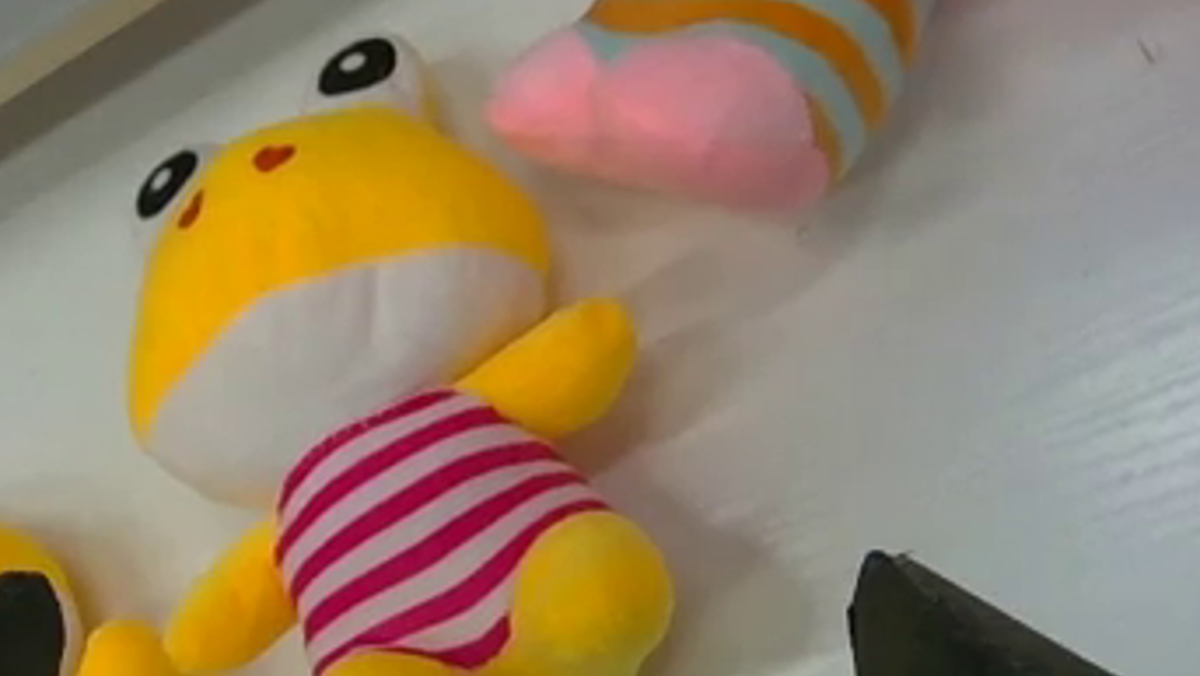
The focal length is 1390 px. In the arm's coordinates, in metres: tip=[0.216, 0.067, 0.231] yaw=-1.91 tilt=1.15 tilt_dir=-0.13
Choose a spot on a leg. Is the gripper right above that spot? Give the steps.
Leg: at (589, 618)
Where the gripper would land: (871, 674)
Error right in the image ≈ -0.045 m
Error up in the image ≈ 0.011 m
Image right, in the arm's axes = (cos(yaw), sin(yaw)) = (cos(-1.91), sin(-1.91)) = (-0.333, -0.943)
Image up, in the arm's axes = (-sin(yaw), cos(yaw)) = (0.943, -0.333)
Move = error right × image right + error up × image up = -0.045 × (-0.333, -0.943) + 0.011 × (0.943, -0.333) = (0.025, 0.039) m
Goal = tip + move = (0.216, 0.067) + (0.025, 0.039) = (0.241, 0.106) m
Distance to move = √(0.025² + 0.039²) = 0.046 m
Lined up (within 0.02 m)? 0.046 ≥ 0.02, so no
